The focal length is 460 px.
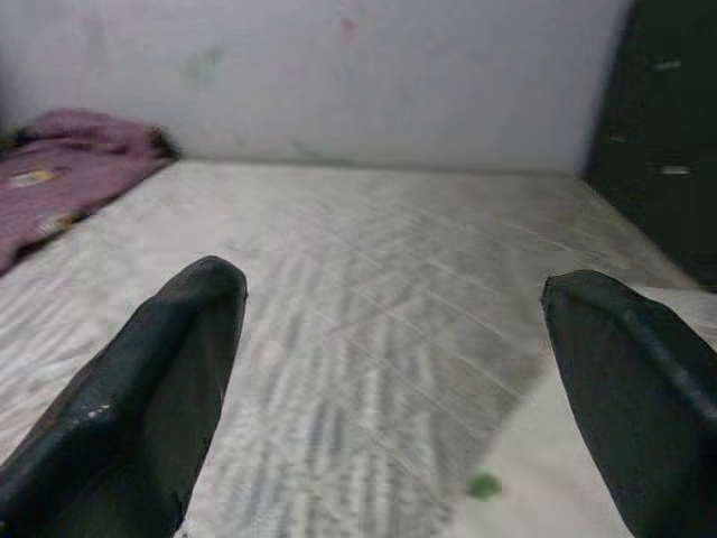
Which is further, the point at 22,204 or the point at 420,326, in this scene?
the point at 22,204

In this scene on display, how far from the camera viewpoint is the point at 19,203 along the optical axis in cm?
105.8

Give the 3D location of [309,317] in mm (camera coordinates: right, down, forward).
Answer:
(-76, 86, 735)

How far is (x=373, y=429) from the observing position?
0.550 m

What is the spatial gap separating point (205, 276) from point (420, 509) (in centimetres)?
46.3

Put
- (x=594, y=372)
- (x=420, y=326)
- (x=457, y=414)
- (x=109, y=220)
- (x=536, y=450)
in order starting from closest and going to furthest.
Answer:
(x=594, y=372) → (x=536, y=450) → (x=457, y=414) → (x=420, y=326) → (x=109, y=220)

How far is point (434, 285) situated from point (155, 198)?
758 millimetres

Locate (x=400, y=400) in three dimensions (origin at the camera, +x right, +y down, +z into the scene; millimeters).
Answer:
(56, 176, 589)

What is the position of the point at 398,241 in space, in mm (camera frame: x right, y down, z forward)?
(87, -48, 967)

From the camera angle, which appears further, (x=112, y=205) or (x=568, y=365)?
(x=112, y=205)

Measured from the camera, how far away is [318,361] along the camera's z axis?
2.134ft

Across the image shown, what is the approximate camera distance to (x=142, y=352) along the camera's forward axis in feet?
0.205

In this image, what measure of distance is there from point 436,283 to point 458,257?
112mm

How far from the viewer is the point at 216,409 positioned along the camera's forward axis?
0.086m

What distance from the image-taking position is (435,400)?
0.591m

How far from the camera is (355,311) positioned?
2.468ft

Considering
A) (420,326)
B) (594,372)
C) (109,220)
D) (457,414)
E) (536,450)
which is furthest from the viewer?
(109,220)

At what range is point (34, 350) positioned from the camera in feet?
2.194

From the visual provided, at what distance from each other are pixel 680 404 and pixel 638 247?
1.054 m

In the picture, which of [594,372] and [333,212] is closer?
[594,372]

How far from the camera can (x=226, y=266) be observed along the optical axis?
3.64 inches

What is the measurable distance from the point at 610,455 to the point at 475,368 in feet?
1.933

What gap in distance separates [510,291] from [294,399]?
0.436 metres
